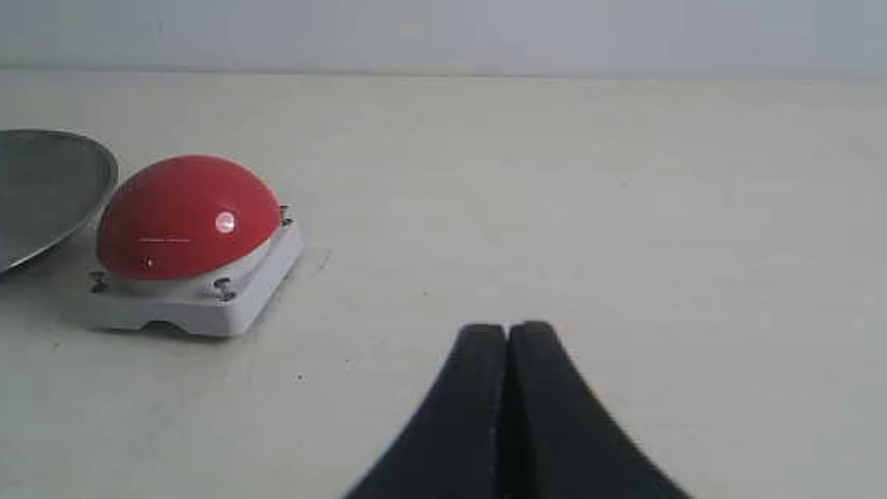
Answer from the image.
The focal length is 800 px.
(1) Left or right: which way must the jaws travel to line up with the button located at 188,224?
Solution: To grasp the button located at 188,224, the jaws have to slide left.
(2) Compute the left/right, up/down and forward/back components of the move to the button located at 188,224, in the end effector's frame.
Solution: Measured from the fingertips in the gripper's frame, the button located at 188,224 lies 151 millimeters left, 94 millimeters down and 262 millimeters forward.
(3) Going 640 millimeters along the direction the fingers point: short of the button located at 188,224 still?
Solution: no
